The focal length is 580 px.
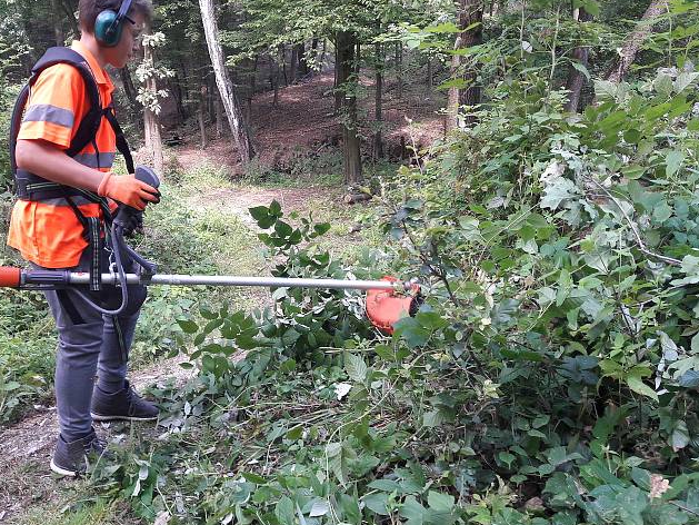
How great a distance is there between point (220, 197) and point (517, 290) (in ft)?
43.6

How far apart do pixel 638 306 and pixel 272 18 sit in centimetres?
1363

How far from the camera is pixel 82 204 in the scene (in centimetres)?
296

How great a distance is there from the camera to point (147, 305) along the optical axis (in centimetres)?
582

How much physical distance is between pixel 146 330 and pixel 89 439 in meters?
2.18

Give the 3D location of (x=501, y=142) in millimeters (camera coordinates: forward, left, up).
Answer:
(3201, -827, 654)

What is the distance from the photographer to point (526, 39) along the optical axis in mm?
3204

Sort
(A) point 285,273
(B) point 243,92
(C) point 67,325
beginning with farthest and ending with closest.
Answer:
1. (B) point 243,92
2. (A) point 285,273
3. (C) point 67,325

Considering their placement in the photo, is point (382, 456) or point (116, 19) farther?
point (116, 19)

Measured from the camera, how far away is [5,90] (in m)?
8.68

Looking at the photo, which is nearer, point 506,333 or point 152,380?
point 506,333

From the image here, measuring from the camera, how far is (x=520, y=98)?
3.09 m

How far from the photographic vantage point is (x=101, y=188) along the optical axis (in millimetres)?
2759

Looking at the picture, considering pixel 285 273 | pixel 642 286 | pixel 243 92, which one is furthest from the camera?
pixel 243 92

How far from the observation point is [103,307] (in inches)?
124

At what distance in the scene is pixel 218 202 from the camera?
14138 mm

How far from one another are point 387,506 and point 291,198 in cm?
1353

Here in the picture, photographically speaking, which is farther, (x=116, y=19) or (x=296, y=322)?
(x=296, y=322)

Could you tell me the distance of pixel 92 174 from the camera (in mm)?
2767

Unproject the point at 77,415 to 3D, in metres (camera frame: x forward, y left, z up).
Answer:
(3.10, 1.48, -0.83)

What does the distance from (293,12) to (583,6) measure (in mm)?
10955

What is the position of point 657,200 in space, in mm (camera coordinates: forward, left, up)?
(2165, -1109, 225)

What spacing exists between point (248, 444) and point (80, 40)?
7.71ft
